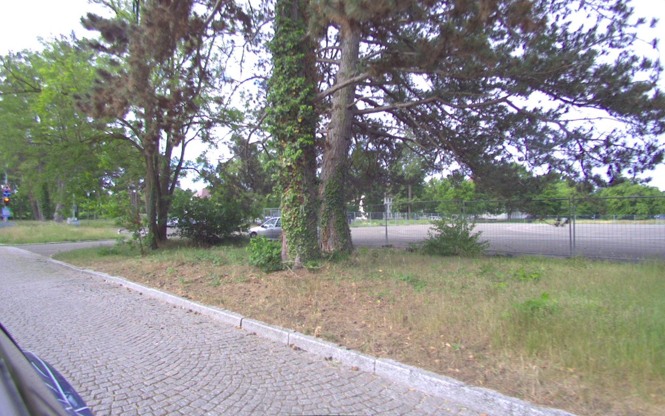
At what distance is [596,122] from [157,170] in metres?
14.2

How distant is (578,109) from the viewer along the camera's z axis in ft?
26.0

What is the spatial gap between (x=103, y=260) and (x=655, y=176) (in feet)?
50.6

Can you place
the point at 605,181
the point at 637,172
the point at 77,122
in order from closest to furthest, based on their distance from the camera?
1. the point at 637,172
2. the point at 605,181
3. the point at 77,122

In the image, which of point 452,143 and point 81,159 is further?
point 81,159

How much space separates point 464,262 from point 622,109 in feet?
15.7

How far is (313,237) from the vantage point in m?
7.34

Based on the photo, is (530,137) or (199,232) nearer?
(530,137)

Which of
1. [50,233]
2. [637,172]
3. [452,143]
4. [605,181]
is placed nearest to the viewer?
[637,172]

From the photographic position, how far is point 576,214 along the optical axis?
36.2 feet

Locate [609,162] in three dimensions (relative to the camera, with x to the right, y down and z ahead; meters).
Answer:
(6.86, -1.04, 8.40)

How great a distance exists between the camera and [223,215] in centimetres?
1386

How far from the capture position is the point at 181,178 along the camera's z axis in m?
18.4

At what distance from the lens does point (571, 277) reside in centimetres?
630

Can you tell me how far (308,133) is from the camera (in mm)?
7476

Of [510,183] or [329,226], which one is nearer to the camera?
[329,226]

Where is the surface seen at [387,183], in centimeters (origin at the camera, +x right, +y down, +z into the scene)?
(284, -108, 1627)

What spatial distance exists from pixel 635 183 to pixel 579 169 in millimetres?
1377

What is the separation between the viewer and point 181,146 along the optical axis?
11.0m

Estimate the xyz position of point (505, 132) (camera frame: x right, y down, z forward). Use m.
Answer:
(4.92, -1.99, 9.53)

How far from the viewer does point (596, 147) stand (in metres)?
8.20

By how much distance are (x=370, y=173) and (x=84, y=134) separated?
12.3 meters

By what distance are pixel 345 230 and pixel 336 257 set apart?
145 cm
